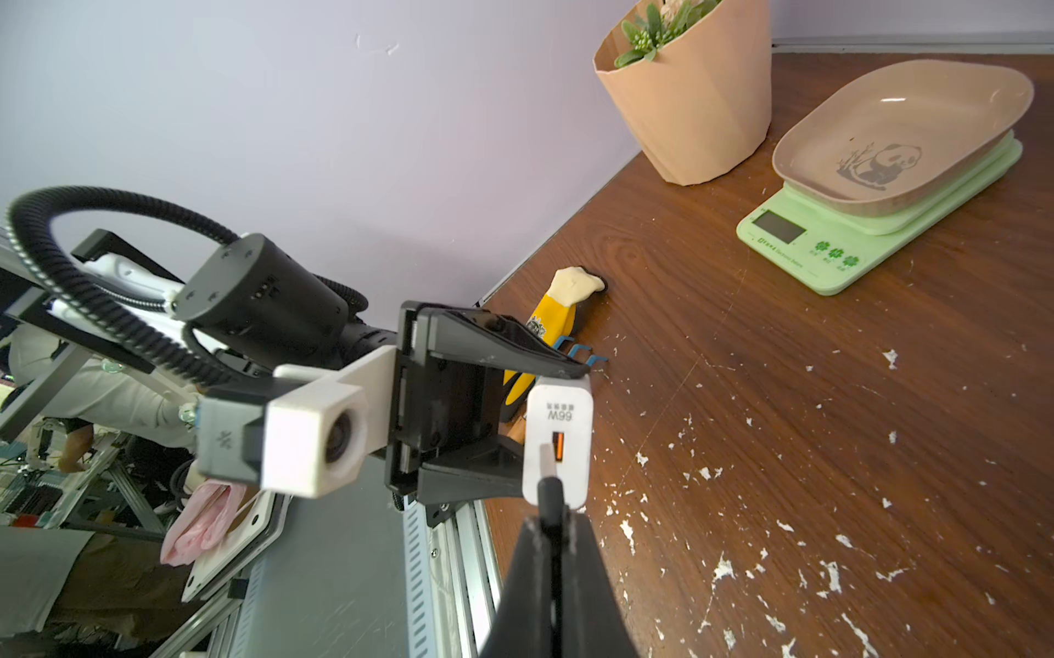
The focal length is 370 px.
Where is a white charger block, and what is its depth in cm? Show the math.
Location: (561, 422)
Opposite edges: (525, 439), (591, 442)
Size in the image = √((591 − 525)² + (442 − 439)²) = 66 px
Real size ≈ 2.9 cm
Distance from the camera = focal length × real size / size in the image = 370 × 2.9 / 66 = 16.3 cm
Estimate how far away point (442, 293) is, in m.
0.775
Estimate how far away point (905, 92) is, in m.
0.345
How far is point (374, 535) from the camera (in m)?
0.534
